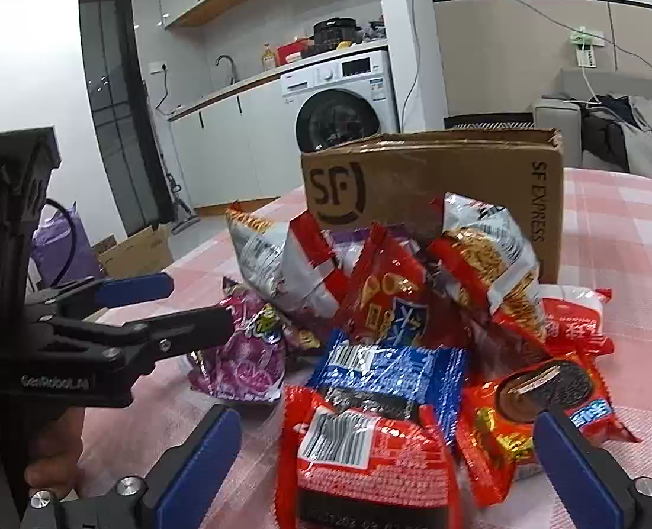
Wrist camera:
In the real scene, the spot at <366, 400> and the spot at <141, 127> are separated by 10.0 ft, point to point.
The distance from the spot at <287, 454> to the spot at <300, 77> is 6.8 ft.
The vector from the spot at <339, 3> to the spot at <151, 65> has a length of 5.0 ft.
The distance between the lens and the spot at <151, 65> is 7.9 ft.
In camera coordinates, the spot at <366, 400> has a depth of 0.5 ft.
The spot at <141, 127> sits 8.2 ft from the camera.
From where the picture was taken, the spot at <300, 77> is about 6.1 ft away.
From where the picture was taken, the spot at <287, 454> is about 0.4 ft away.
